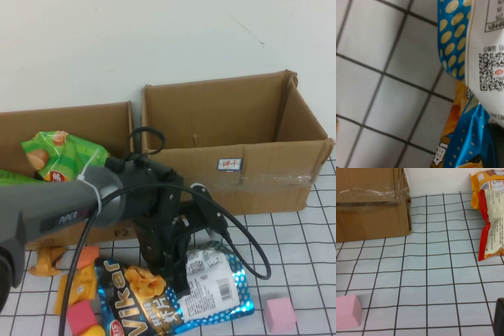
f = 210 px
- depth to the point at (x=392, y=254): 45.5 cm
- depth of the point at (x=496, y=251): 39.1 cm
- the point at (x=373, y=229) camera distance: 47.6 cm
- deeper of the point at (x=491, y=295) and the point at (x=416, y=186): The point at (x=416, y=186)
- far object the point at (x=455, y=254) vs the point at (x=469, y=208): The point at (x=469, y=208)
